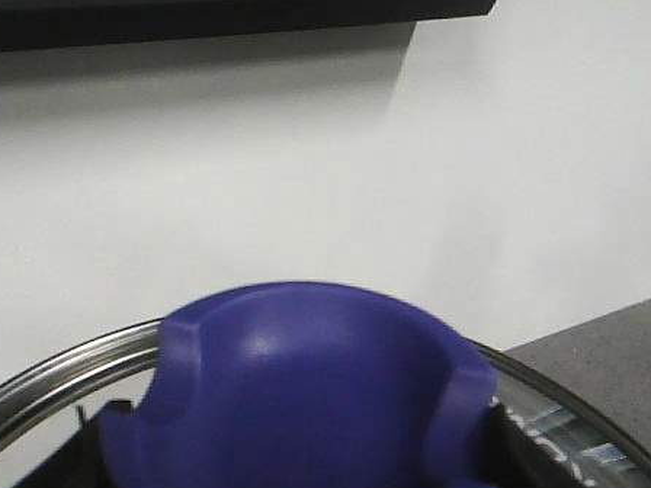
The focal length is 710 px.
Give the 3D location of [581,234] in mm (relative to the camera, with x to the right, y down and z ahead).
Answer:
(227, -8, 645)

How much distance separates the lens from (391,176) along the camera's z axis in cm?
51.1

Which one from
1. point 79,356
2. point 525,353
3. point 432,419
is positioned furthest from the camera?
point 525,353

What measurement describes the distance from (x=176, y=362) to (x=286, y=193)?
1.175ft

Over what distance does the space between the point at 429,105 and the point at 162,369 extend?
42.2cm

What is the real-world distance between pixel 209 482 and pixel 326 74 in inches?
15.01

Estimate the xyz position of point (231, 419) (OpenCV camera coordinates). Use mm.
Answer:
(-15, 28, 115)

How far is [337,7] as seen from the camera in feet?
1.257

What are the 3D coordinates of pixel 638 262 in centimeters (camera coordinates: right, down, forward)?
(30.3, 1.8, 70.7)

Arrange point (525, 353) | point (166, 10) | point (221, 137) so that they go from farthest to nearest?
point (525, 353), point (221, 137), point (166, 10)

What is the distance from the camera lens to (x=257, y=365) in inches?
4.84

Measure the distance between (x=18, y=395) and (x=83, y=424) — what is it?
0.076m

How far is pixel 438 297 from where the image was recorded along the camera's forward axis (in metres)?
0.577

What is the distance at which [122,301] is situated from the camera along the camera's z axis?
0.431m

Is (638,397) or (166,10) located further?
(638,397)

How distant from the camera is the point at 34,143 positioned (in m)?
0.378

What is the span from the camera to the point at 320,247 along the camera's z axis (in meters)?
0.498

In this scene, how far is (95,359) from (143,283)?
261mm

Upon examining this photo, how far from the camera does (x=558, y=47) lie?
0.551m

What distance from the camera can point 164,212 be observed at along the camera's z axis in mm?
429

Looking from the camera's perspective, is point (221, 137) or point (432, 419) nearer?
point (432, 419)

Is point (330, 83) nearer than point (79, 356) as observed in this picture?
No

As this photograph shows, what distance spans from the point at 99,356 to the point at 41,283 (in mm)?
244
